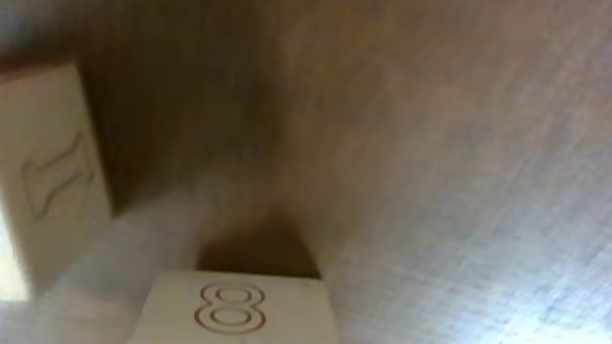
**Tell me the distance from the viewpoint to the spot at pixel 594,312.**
0.101 m

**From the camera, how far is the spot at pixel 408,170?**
0.096 m

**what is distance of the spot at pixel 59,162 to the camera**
0.081 m

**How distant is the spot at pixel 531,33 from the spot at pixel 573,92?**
0.012 m

